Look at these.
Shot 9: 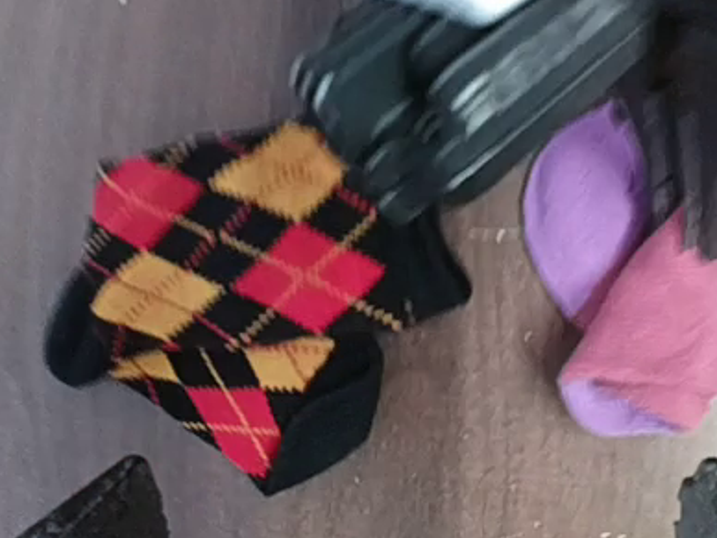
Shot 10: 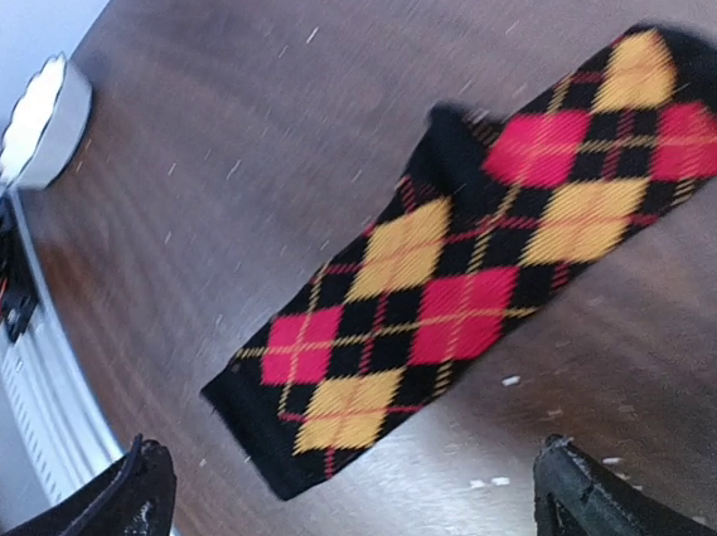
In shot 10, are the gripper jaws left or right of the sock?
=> left
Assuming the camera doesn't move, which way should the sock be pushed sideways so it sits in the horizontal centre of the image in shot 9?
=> right
